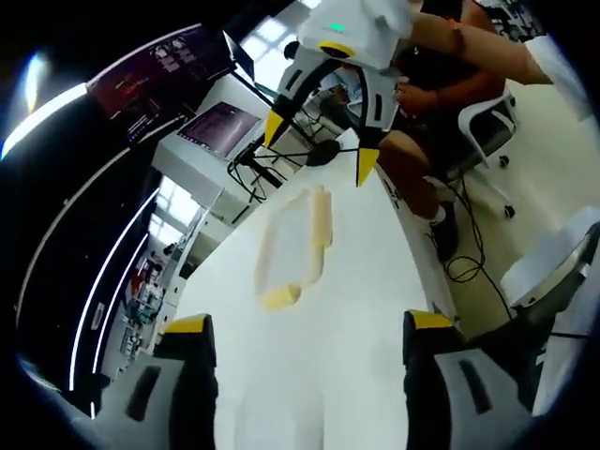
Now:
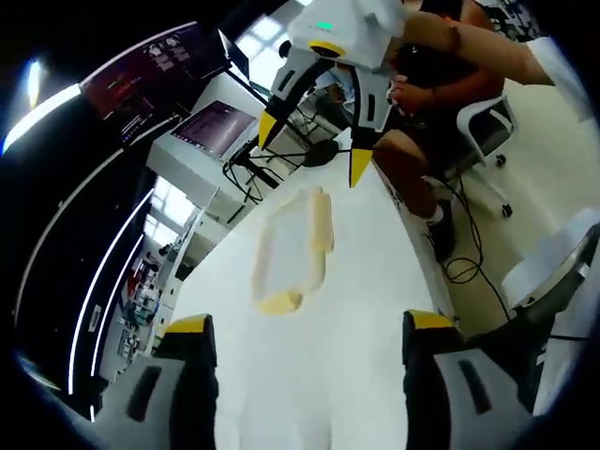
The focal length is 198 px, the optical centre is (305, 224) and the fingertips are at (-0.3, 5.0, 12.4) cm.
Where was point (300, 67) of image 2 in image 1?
[307, 67]
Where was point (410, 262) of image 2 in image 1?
[407, 260]
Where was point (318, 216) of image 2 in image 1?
[318, 212]
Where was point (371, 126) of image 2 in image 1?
[378, 125]
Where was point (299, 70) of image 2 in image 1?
[306, 70]
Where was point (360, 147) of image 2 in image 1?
[367, 147]
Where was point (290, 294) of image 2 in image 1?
[290, 288]
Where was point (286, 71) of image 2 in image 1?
[293, 71]
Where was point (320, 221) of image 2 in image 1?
[319, 217]
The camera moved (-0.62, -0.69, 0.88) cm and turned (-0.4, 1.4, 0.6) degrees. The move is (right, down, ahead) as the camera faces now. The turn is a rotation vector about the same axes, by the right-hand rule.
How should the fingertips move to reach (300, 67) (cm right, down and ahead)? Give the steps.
Same point in image 1: (307, 67)
Lens distortion: too large to triangulate
Estimated depth ≈ 14.7 cm
Right of the camera ≈ -0.5 cm
Down from the camera ≈ -15.2 cm
Offset = (right, down, depth) - fingertips = (-0.5, -15.2, 14.7) - (-0.3, 5.0, 12.4) = (-0.2, -20.2, 2.3) cm
Between the fingers? no
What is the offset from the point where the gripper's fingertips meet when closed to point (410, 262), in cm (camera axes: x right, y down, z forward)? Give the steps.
Same point in image 1: (407, 260)
Lens distortion: too large to triangulate
Estimated depth ≈ 15.3 cm
Right of the camera ≈ 9.1 cm
Down from the camera ≈ 3.3 cm
Offset = (right, down, depth) - fingertips = (9.1, 3.3, 15.3) - (-0.3, 5.0, 12.4) = (9.4, -1.7, 2.9) cm
Between the fingers? no
